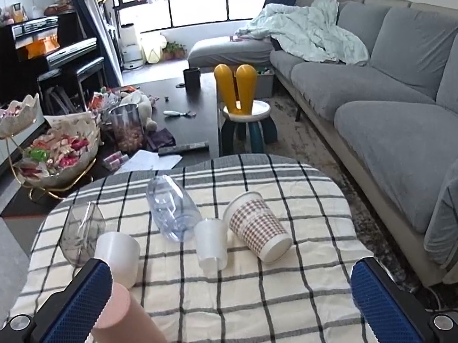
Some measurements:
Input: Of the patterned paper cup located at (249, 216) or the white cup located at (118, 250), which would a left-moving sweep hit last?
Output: the white cup
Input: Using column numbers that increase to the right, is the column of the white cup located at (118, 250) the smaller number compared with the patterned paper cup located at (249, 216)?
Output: yes
